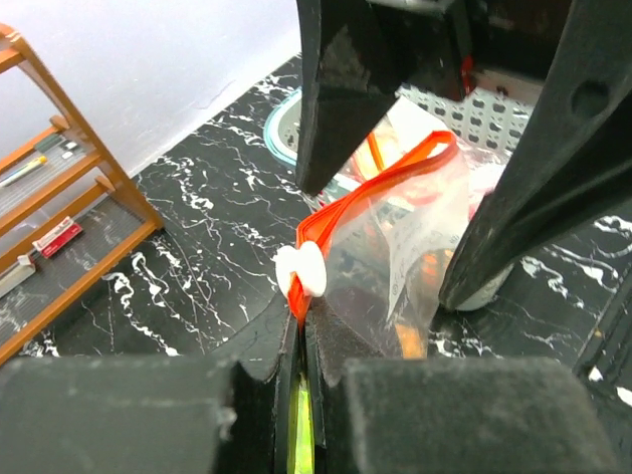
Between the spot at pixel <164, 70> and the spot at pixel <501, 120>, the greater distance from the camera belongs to the spot at pixel <164, 70>.
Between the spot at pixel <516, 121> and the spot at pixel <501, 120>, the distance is 16 millimeters.
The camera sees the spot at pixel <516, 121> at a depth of 406 millimeters.
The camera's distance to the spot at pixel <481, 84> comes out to 173 millimeters.
